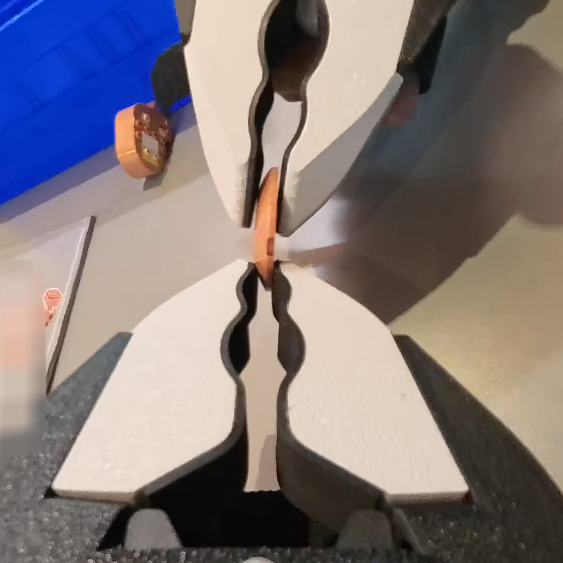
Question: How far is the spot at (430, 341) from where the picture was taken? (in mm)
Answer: 157 mm

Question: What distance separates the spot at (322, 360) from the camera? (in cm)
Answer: 8.7 cm

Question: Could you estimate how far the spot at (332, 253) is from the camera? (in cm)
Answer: 19.7 cm

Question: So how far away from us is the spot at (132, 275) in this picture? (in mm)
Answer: 249 mm

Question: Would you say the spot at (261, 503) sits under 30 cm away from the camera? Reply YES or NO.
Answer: YES

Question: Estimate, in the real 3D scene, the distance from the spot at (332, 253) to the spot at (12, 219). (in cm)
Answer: 30.2 cm

